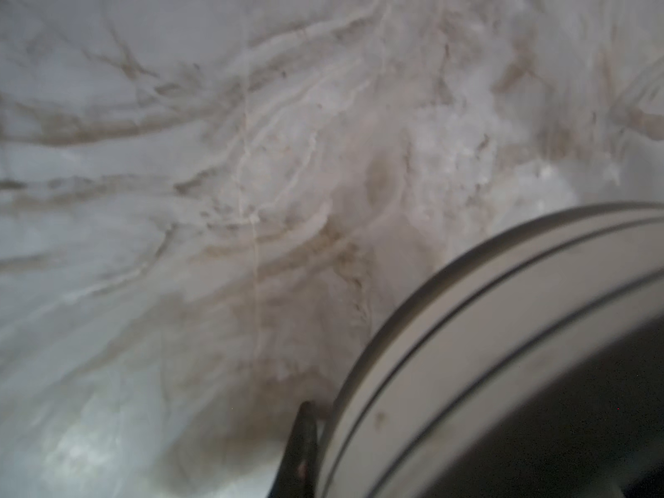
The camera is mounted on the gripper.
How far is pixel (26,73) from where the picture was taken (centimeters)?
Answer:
7.8 cm
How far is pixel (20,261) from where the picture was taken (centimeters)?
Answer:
7.6 cm
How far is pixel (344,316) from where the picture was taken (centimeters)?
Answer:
10.0 cm
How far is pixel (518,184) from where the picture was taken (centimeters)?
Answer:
12.3 cm
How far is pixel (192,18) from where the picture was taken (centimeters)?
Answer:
8.9 cm
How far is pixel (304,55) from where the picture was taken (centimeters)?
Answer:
9.9 cm
